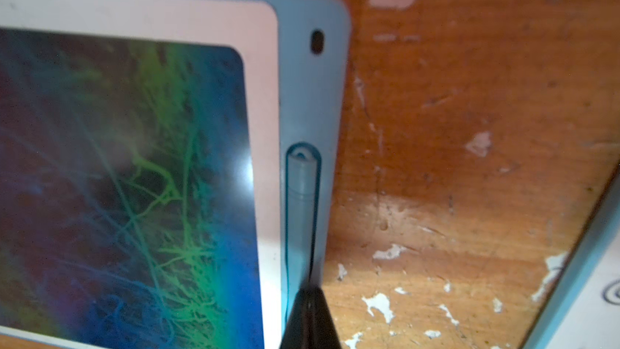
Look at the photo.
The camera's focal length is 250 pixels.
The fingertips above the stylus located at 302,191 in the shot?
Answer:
No.
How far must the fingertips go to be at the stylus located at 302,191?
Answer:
47 millimetres.
